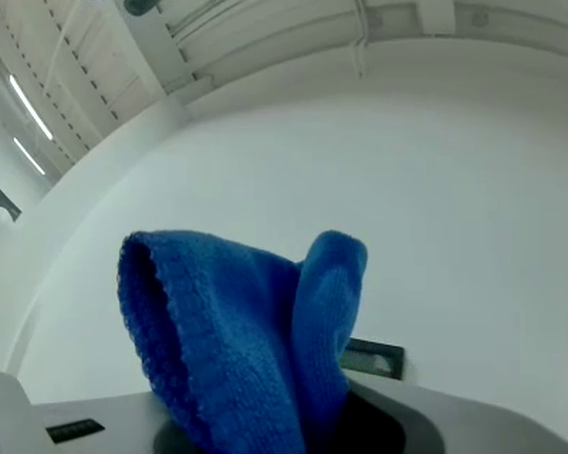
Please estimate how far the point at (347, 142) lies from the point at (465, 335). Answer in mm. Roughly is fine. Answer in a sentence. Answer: The estimated distance from the point at (465, 335) to the point at (347, 142) is 357 millimetres.
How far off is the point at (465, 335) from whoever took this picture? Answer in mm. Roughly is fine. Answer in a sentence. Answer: Along the camera's viewing axis, the point at (465, 335) is 104 millimetres out.
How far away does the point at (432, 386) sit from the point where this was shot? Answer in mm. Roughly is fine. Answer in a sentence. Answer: The camera sees the point at (432, 386) at a depth of 93 millimetres.
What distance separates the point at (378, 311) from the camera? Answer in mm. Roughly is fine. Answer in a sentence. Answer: The distance from the camera to the point at (378, 311) is 148 millimetres.
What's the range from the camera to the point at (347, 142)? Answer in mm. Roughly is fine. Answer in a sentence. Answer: In this image, the depth of the point at (347, 142) is roughly 378 millimetres.
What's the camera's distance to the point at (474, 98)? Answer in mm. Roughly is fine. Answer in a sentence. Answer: Along the camera's viewing axis, the point at (474, 98) is 341 millimetres out.
